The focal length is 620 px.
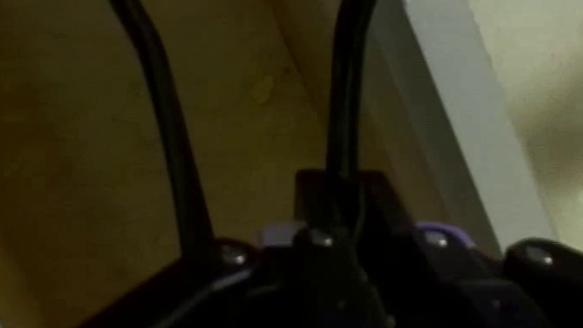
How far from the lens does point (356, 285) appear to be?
0.11m

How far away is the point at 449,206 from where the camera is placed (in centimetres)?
21.0

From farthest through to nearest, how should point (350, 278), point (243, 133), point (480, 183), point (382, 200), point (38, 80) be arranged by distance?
point (243, 133)
point (38, 80)
point (480, 183)
point (382, 200)
point (350, 278)

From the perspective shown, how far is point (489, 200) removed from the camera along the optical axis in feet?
0.64

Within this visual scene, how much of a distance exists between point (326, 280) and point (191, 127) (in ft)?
0.65

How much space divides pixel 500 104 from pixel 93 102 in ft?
0.58

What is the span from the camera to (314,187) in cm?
15.8

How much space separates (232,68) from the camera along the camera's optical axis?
0.29 m

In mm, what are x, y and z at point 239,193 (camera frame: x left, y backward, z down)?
(26, -304, 14)

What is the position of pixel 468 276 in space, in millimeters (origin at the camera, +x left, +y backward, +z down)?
(-31, -115, 20)

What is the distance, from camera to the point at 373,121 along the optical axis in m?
0.22

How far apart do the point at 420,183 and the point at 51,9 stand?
0.585 feet

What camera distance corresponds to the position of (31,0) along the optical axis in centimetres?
26.9

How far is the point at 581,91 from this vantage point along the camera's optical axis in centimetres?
62.0

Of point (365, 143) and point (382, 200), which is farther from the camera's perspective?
point (365, 143)

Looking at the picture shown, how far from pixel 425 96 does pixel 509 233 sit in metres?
0.05

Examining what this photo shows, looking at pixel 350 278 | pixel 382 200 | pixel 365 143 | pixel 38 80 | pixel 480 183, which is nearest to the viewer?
pixel 350 278

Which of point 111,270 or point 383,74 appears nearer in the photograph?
point 383,74

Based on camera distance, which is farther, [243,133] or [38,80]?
[243,133]

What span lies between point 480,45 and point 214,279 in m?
0.12

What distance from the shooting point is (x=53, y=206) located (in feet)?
0.94

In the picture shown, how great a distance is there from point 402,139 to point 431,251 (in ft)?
0.30

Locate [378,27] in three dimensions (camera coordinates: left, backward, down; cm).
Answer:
(-2.6, -19.5, -4.2)
